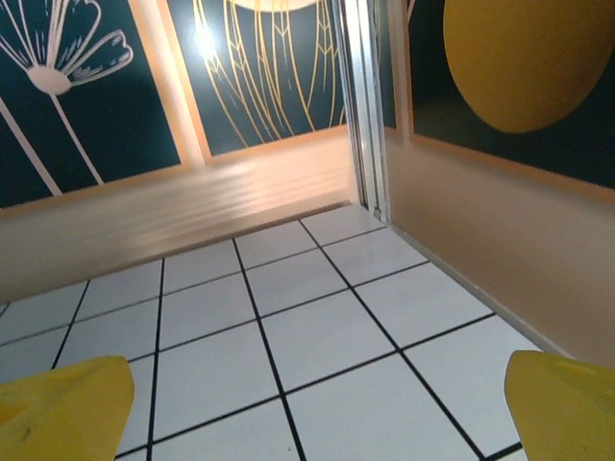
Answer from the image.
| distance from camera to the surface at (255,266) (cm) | 46.9 |
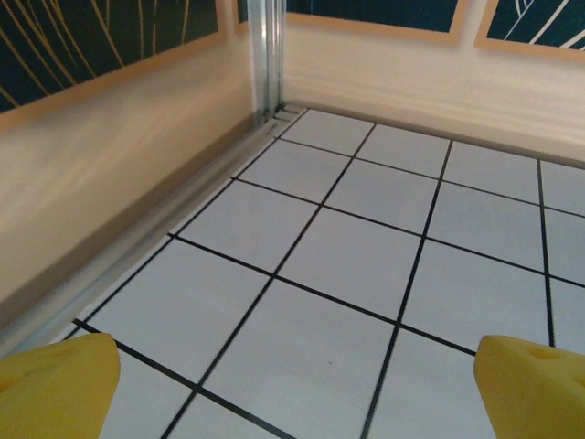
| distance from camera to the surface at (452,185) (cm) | 38.5 |
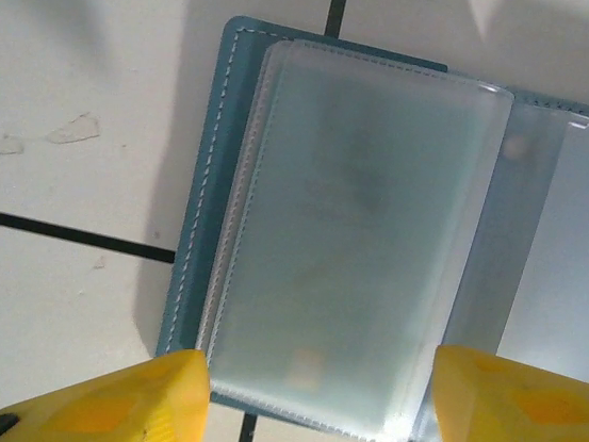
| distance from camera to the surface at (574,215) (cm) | 11.0 |
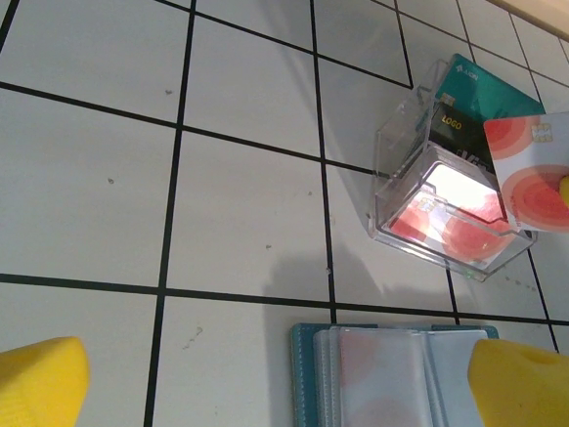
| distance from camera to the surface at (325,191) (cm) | 26.2 |
